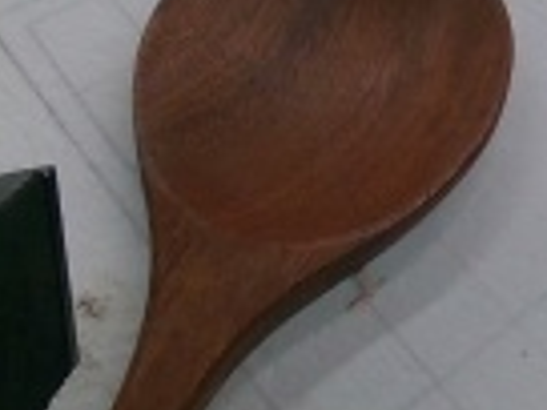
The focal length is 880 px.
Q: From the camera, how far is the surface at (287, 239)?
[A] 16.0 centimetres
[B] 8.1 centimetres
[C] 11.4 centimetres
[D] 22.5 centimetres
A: A
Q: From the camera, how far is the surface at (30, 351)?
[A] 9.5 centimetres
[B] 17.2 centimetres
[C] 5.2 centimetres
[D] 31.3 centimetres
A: A
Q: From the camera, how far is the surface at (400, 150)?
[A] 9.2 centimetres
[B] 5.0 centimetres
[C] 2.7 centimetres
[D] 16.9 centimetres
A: D
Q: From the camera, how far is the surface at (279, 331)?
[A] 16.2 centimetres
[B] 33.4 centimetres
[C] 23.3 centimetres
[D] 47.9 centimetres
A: A
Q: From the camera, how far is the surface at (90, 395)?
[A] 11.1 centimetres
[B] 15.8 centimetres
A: B
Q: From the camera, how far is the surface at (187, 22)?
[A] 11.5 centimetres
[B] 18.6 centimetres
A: B
